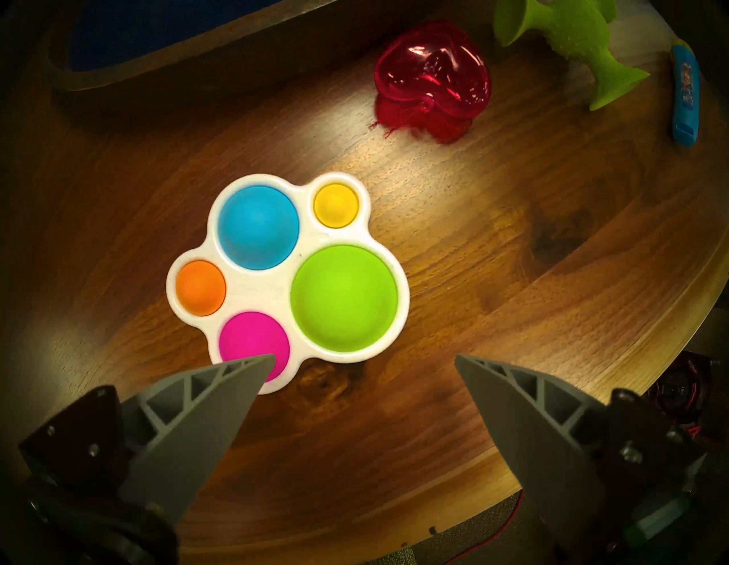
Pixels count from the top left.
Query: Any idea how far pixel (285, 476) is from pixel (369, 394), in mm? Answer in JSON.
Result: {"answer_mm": 82}
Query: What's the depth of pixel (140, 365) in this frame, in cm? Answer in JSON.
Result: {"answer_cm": 16.7}
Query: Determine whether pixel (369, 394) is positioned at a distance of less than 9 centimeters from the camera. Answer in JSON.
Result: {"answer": false}
